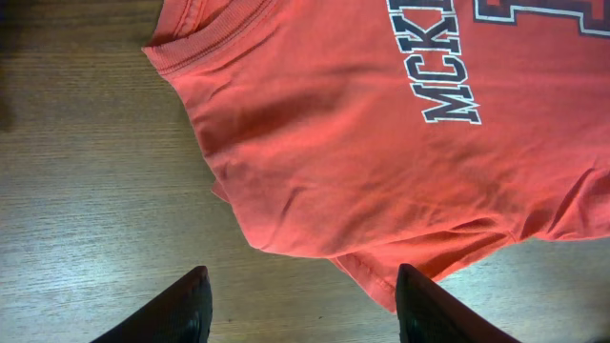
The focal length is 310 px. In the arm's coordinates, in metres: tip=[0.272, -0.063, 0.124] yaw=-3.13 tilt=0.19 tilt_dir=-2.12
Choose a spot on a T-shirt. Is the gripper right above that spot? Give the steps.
T-shirt: pixel (398, 117)
Where the gripper would land: (285, 165)
Offset right in the picture ≈ 0.081 m
Offset up in the picture ≈ 0.033 m
Picture right, in the arm's axes = (cos(yaw), sin(yaw)) = (cos(-3.13), sin(-3.13)) = (-1.000, -0.012)
Picture up, in the arm's axes = (-sin(yaw), cos(yaw)) = (0.012, -1.000)
Move = offset right × picture right + offset up × picture up = 0.081 × (-1.000, -0.012) + 0.033 × (0.012, -1.000) = (-0.081, -0.034) m
Goal = tip + move = (0.272, -0.063) + (-0.081, -0.034) = (0.191, -0.097) m
Length of the move = √((-0.081)² + (-0.034)²) = 0.088 m
Lined up (within 0.02 m)? 0.088 ≥ 0.02, so no
